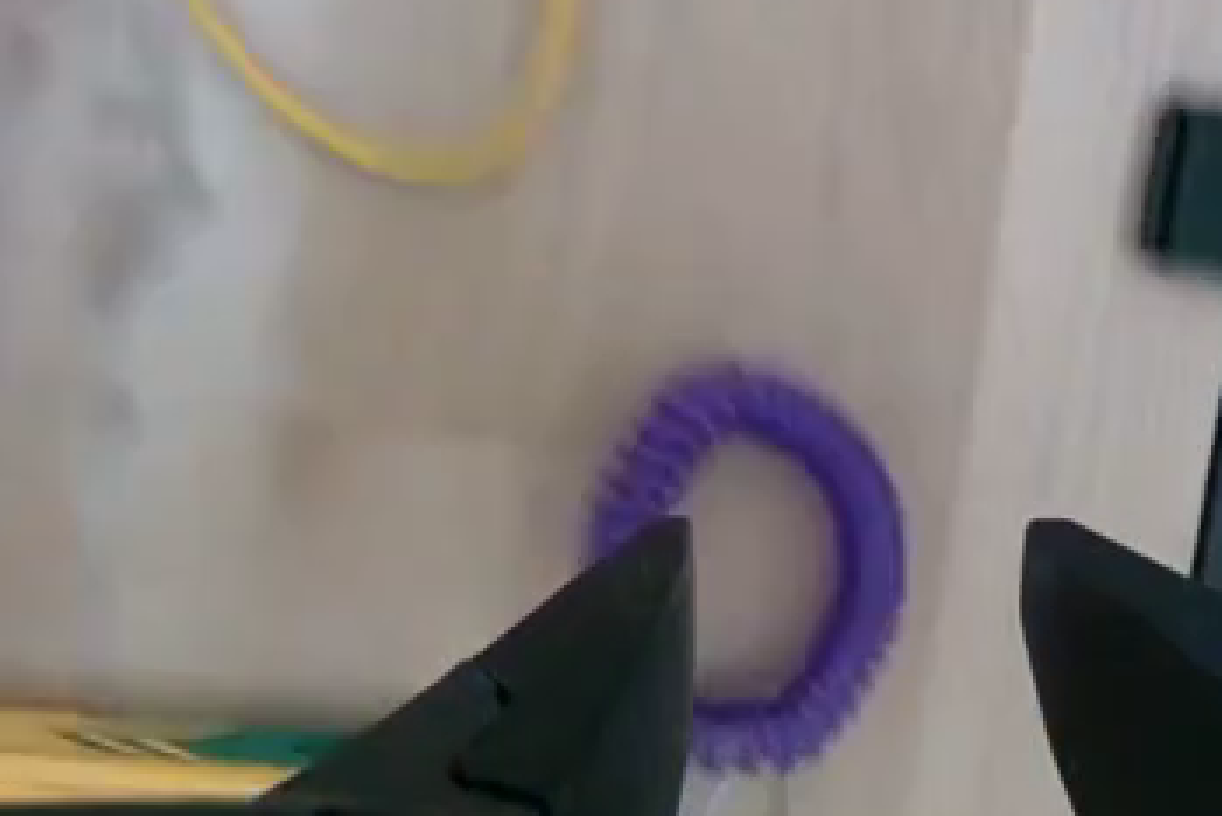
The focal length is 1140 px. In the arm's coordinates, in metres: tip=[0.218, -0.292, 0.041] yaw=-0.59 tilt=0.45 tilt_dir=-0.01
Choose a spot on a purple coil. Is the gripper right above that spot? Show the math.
Purple coil: pixel (730, 400)
Spot straight below the gripper: (715, 471)
Error right in the picture ≈ 0.002 m
Error up in the picture ≈ 0.010 m
Picture right, in the arm's axes = (cos(yaw), sin(yaw)) = (cos(-0.59), sin(-0.59)) = (0.831, -0.556)
Picture up, in the arm's axes = (-sin(yaw), cos(yaw)) = (0.556, 0.831)
Move = error right × picture right + error up × picture up = 0.002 × (0.831, -0.556) + 0.010 × (0.556, 0.831) = (0.007, 0.007) m
Goal = tip + move = (0.218, -0.292) + (0.007, 0.007) = (0.225, -0.285) m
Distance to move = √(0.007² + 0.007²) = 0.010 m
Lined up (within 0.02 m)? 0.010 < 0.02, so yes
